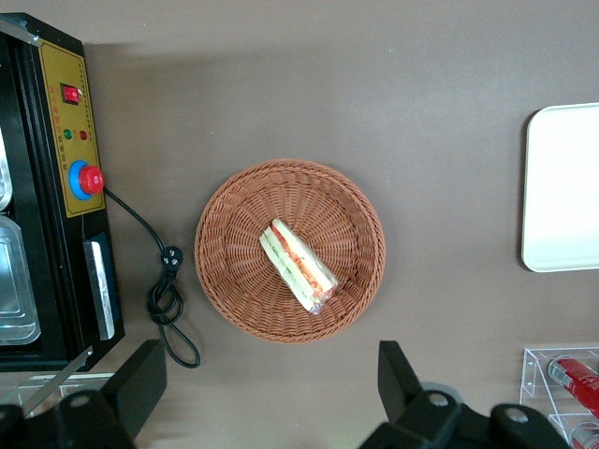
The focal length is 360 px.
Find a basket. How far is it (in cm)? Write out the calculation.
Location: (230, 281)
Edges: (195, 251), (385, 251)
Size in pixels = 385 - 195 = 190 px
Actual size ≈ 29.0 cm
Depth = focal length · actual size / size in pixels = 360 · 29.0 / 190 = 54.9 cm
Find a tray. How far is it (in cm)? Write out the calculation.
Location: (561, 187)
Edges: (559, 106), (559, 270)
Size in pixels = 270 - 106 = 164 px
Actual size ≈ 26.6 cm
Depth = focal length · actual size / size in pixels = 360 · 26.6 / 164 = 58.4 cm
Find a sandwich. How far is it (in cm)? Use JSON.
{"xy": [298, 265], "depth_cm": 52.2}
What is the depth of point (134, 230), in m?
0.61
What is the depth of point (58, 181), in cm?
47.5
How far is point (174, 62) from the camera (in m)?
0.56
